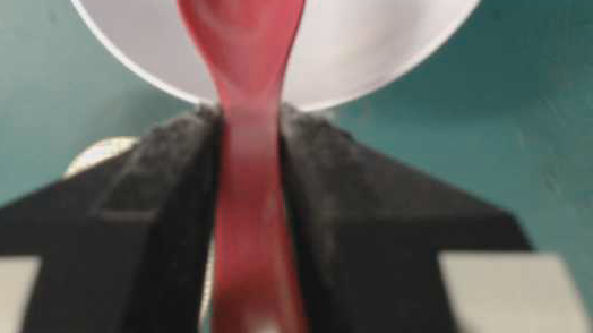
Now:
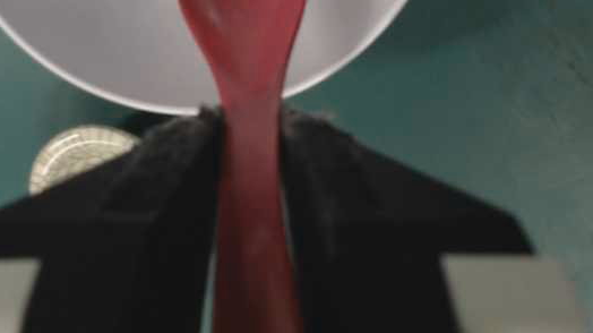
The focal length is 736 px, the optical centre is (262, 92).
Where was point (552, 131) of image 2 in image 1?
[590, 225]
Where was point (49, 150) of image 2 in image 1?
[85, 155]
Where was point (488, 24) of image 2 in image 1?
[534, 102]
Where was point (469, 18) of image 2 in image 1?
[515, 94]
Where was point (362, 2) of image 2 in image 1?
[413, 32]
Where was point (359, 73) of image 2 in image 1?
[400, 133]
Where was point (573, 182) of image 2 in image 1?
out of view
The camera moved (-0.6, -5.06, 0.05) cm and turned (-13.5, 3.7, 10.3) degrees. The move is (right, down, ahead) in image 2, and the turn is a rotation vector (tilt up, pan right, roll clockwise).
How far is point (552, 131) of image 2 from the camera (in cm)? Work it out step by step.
Match in image 1: (590, 225)
Lens distortion: small
Without the rotation = (590, 225) rotated by (13.5, -3.7, -10.3) degrees = (535, -5)
Shift in y = -5 − 131 = -136 px
Pixels from centre = -5 − 92 = -97 px
Depth = (focal length × move down − pixels from centre × move ahead) ÷ shift = (736 × (-5.06) − (-97) × 0.05) ÷ (-136) = (-3724.16 − (-4.85)) ÷ (-136) = -3719.31 ÷ (-136) = 27.3 cm
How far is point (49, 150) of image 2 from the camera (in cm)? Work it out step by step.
Match in image 1: (85, 155)
Lens distortion: small
Without the rotation = (85, 155) rotated by (13.5, -3.7, -10.3) degrees = (32, 17)
Shift in y = 17 − 150 = -133 px
Pixels from centre = 17 − 92 = -75 px
Depth = (focal length × move down − pixels from centre × move ahead) ÷ shift = (736 × (-5.06) − (-75) × 0.05) ÷ (-133) = (-3724.16 − (-3.75)) ÷ (-133) = -3720.41 ÷ (-133) = 28.0 cm
